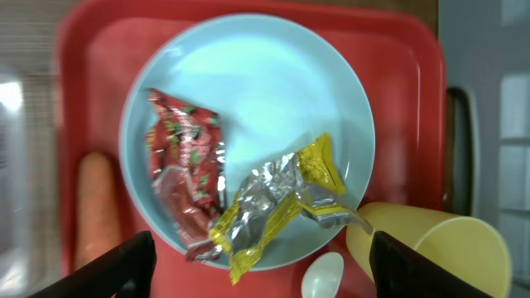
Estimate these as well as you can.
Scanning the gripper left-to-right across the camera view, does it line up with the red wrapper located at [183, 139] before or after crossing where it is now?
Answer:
Before.
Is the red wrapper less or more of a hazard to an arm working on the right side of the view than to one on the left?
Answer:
Less.
